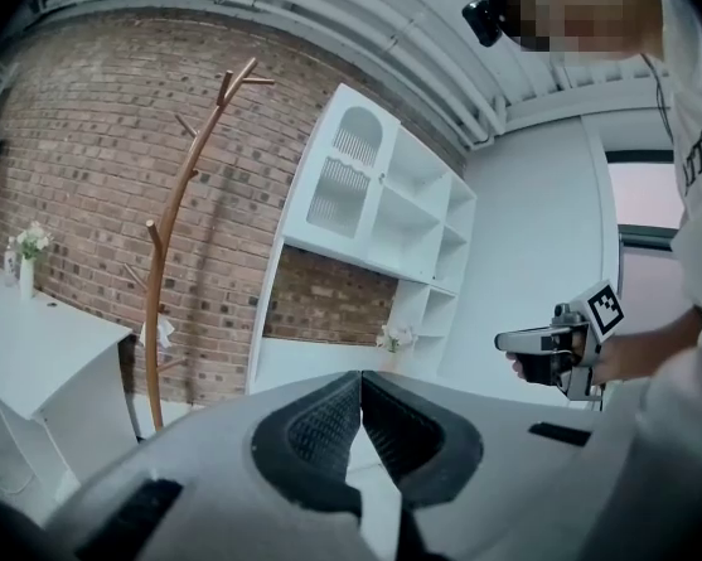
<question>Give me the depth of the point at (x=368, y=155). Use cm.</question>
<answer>~64 cm.</answer>
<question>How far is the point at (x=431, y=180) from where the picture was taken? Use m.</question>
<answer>~0.99 m.</answer>
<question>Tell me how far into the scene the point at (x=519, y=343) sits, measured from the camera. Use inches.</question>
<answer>~8 in.</answer>
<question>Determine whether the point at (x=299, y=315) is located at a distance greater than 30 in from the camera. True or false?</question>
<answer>True.</answer>
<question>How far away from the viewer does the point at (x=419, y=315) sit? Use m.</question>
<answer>~0.90 m.</answer>
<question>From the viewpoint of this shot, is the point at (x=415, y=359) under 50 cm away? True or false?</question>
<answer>False.</answer>
